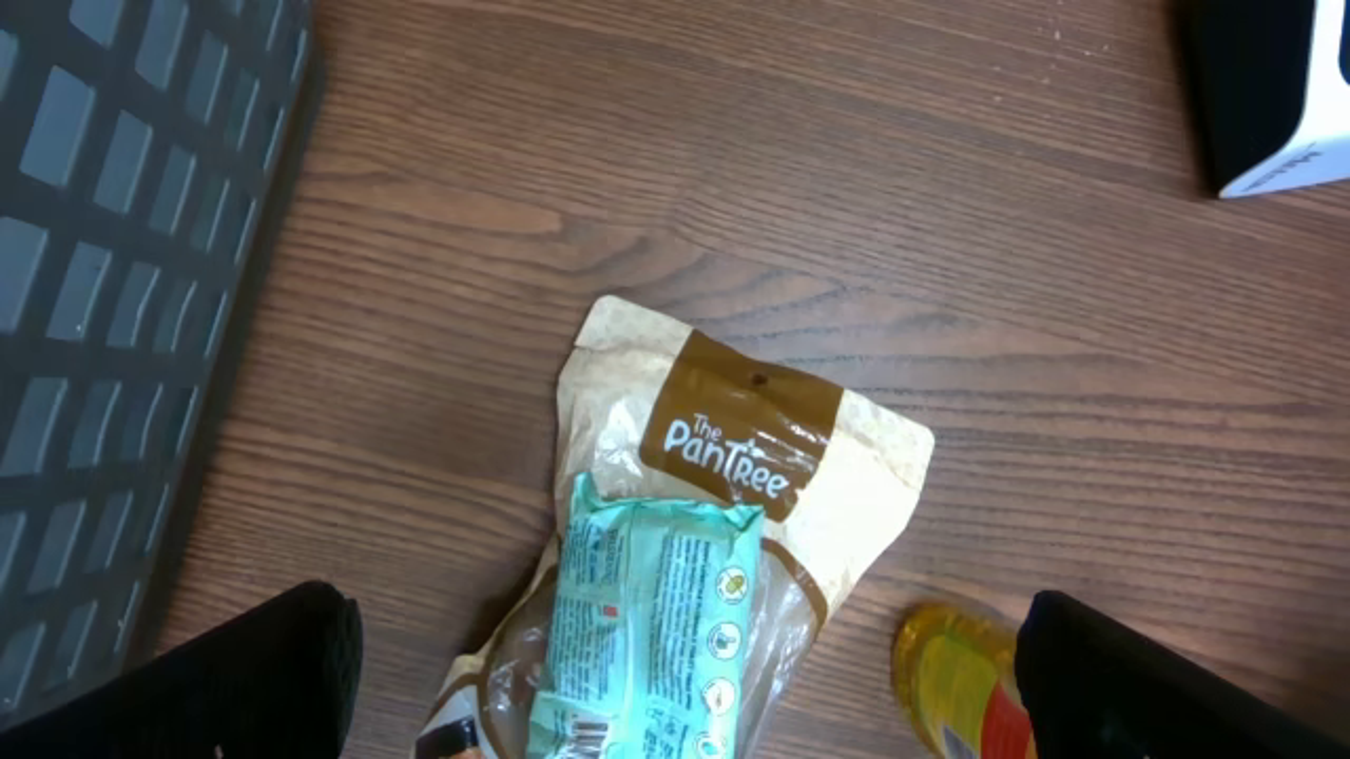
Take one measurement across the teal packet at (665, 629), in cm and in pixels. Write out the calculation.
Physical size ≈ 7.0 cm
Endpoints: (554, 615), (746, 640)
Size in the image = sqrt((746 - 554)^2 + (640 - 615)^2) = 194 px
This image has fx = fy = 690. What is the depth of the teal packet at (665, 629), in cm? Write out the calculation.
Depth = focal length * physical size / size in the image = 690 * 7.0 / 194 = 24.9 cm
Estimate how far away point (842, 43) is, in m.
0.321
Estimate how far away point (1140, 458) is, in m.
0.318
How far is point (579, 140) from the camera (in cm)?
31.0
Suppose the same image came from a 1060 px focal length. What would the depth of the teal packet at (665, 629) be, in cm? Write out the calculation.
Depth = focal length * physical size / size in the image = 1060 * 7.0 / 194 = 38.2 cm
